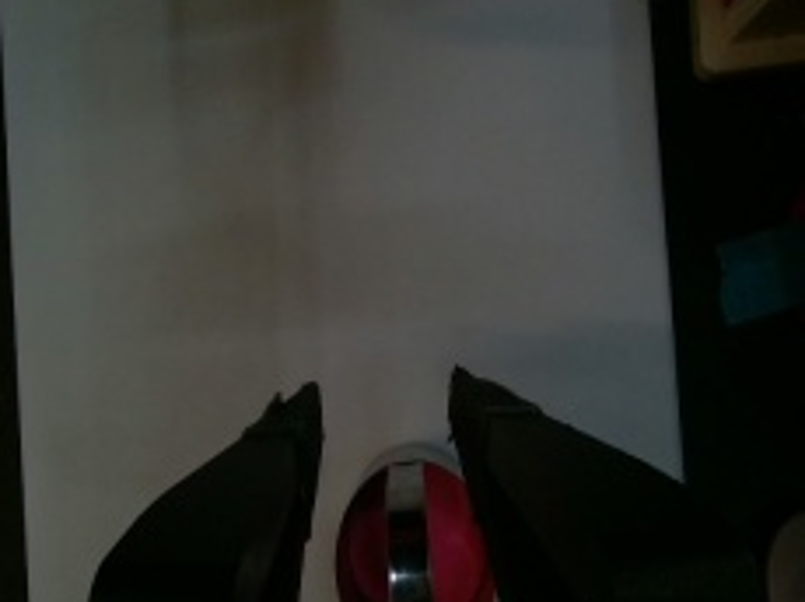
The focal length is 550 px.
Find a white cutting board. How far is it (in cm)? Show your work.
Position in the image: (365, 148)
Opposite edges: (18, 354), (668, 323)
Size in pixels = √((668 - 18)² + (354 - 323)²) = 651 px
Real size ≈ 27.0 cm
Depth = focal length × real size / size in pixels = 550 × 27.0 / 651 = 22.8 cm
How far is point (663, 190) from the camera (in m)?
0.207
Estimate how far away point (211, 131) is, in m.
0.230
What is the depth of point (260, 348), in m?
0.227
